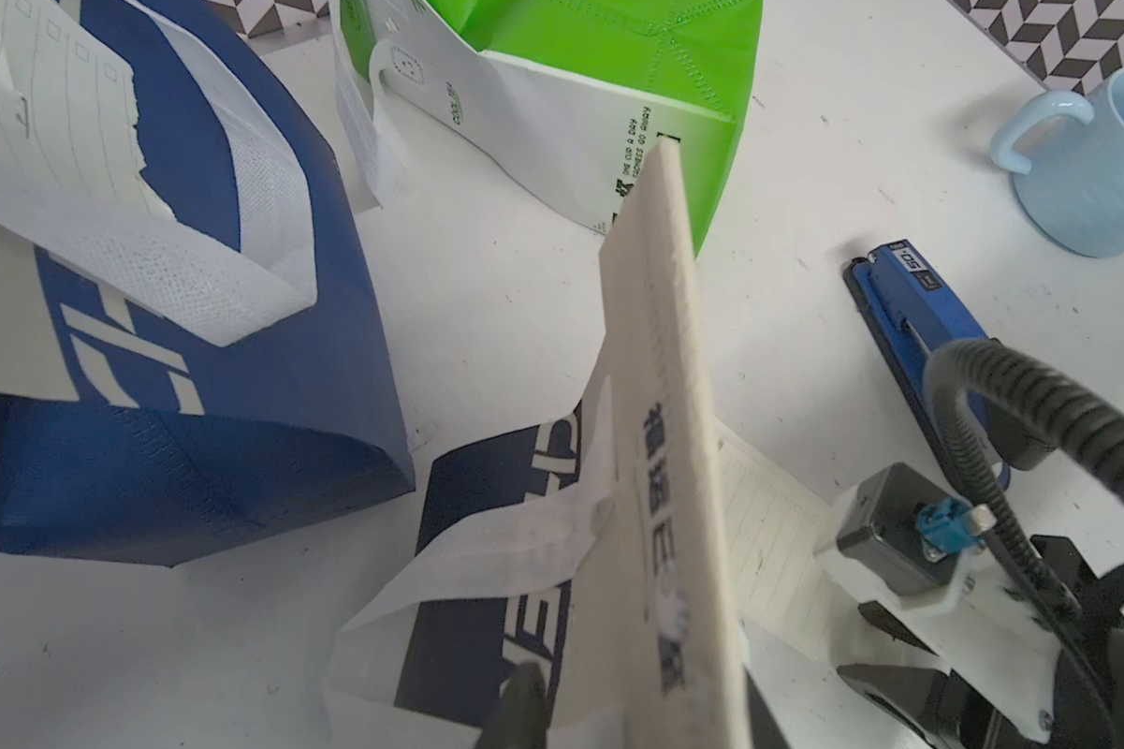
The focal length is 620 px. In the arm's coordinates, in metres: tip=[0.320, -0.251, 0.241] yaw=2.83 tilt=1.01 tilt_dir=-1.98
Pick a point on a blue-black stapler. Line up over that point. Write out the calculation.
Blue-black stapler: at (913, 313)
Where the gripper would land: (600, 678)
Gap right in the picture ≈ 0.221 m
Gap up in the picture ≈ 0.193 m
Picture right, in the arm's axes = (cos(yaw), sin(yaw)) = (cos(2.83), sin(2.83)) = (-0.952, 0.307)
Picture up, in the arm's axes = (-sin(yaw), cos(yaw)) = (-0.307, -0.952)
Move = gap right × picture right + gap up × picture up = 0.221 × (-0.952, 0.307) + 0.193 × (-0.307, -0.952) = (-0.270, -0.116) m
Target = tip + move = (0.320, -0.251) + (-0.270, -0.116) = (0.050, -0.367) m
Distance to move = √((-0.270)² + (-0.116)²) = 0.294 m
Lined up before moving (within 0.02 m)? 0.294 ≥ 0.02, so no
